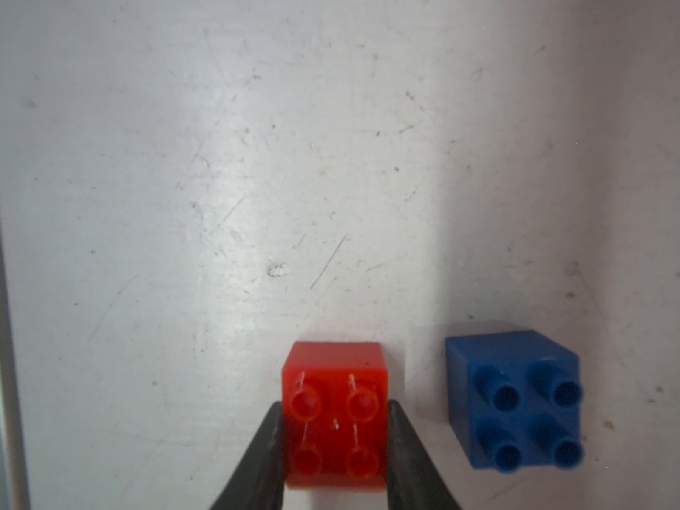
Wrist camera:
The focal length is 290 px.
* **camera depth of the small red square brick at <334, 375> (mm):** 85
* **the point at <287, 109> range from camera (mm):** 98
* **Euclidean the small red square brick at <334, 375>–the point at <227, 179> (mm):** 71
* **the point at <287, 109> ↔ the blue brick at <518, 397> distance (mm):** 110
